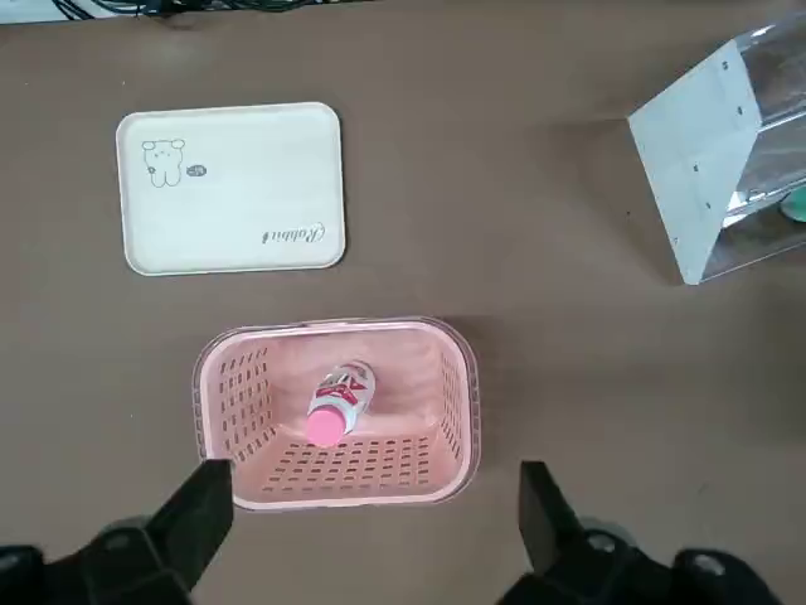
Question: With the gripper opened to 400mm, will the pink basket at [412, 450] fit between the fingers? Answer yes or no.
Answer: Yes.

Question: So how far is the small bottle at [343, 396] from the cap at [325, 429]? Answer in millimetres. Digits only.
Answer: 50

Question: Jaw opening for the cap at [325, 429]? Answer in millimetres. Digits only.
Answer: 38

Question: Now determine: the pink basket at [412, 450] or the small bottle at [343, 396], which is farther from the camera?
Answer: pink basket

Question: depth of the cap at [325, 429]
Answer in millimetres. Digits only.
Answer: 476

